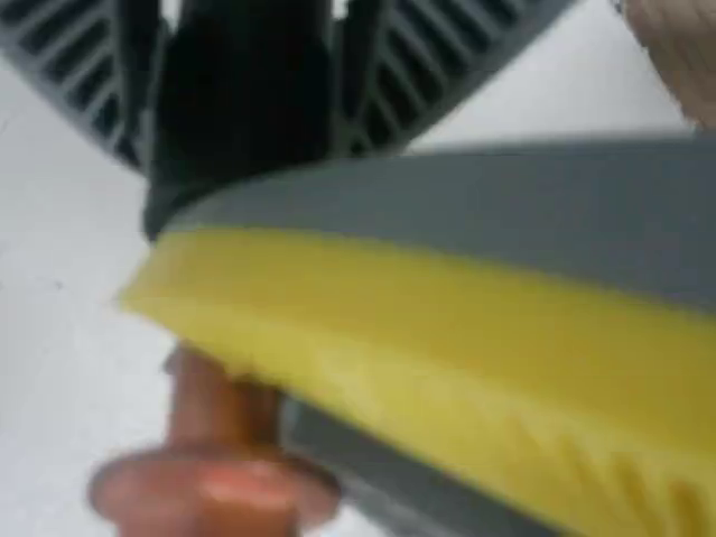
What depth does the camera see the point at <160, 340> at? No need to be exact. Seen from the camera, the point at <160, 340> lies at a depth of 0.24 m.
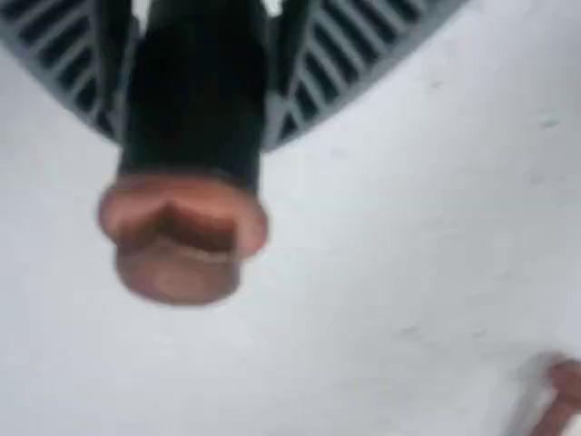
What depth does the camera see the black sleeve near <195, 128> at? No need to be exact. Seen from the camera, the black sleeve near <195, 128> lies at a depth of 0.05 m.
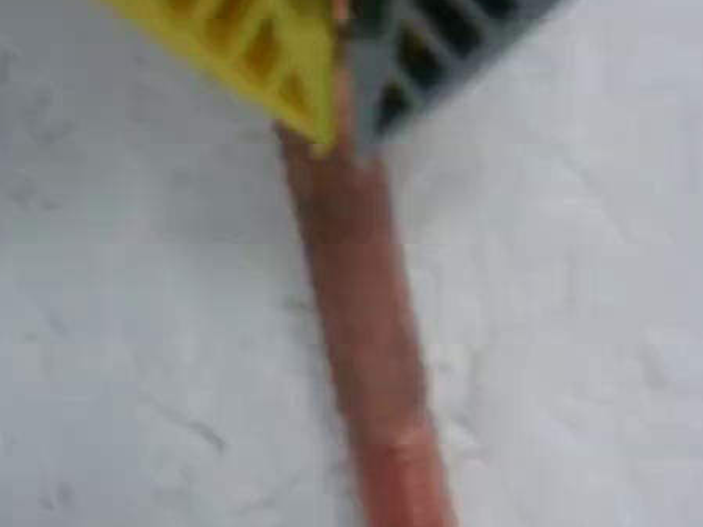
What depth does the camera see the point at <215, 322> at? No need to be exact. Seen from the camera, the point at <215, 322> lies at a depth of 0.14 m.
